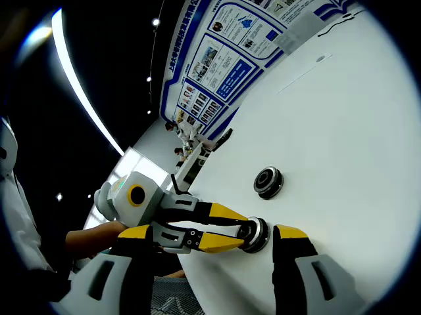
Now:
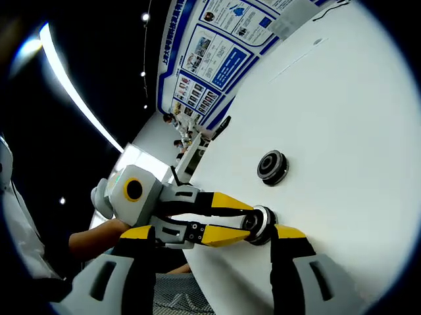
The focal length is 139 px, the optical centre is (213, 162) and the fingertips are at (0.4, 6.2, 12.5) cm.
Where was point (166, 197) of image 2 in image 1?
[167, 205]
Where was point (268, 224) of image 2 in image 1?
[261, 234]
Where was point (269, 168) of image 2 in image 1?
[265, 183]
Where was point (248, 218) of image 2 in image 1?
[243, 227]
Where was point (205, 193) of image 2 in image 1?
[204, 203]
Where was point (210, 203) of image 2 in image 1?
[208, 213]
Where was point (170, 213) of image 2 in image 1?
[170, 220]
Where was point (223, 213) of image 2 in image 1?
[219, 222]
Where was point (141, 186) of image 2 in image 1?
[144, 192]
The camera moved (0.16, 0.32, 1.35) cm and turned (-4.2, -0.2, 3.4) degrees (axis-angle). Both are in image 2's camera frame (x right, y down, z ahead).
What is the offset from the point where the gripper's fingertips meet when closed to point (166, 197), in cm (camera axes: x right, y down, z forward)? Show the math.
Match in image 1: (167, 205)
Lens distortion: small
Corrected for the turn = (167, 205) rotated by (4.2, 0.2, -3.4) degrees = (171, 197)
Shift in x = 171 - 166 = 5 px, too small to triangulate
Estimated depth ≈ 17.5 cm
Right of the camera ≈ -6.2 cm
Down from the camera ≈ 4.7 cm
From the fingertips = (right, down, depth) - fingertips = (-6.2, 4.7, 17.5) - (0.4, 6.2, 12.5) = (-6.6, -1.5, 5.0) cm
Between the fingers? no
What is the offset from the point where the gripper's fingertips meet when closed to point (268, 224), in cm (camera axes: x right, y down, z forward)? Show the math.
Match in image 1: (261, 234)
Lens distortion: too large to triangulate
Estimated depth ≈ 11.6 cm
Right of the camera ≈ 5.3 cm
Down from the camera ≈ 5.9 cm
From the fingertips = (right, down, depth) - fingertips = (5.3, 5.9, 11.6) - (0.4, 6.2, 12.5) = (4.9, -0.3, -0.9) cm
Between the fingers? maybe
